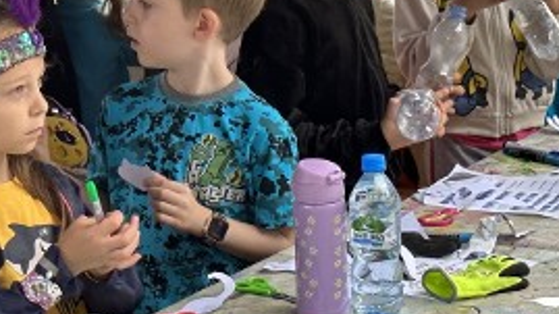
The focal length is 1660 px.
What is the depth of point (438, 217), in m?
3.174
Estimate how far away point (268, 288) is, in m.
2.768
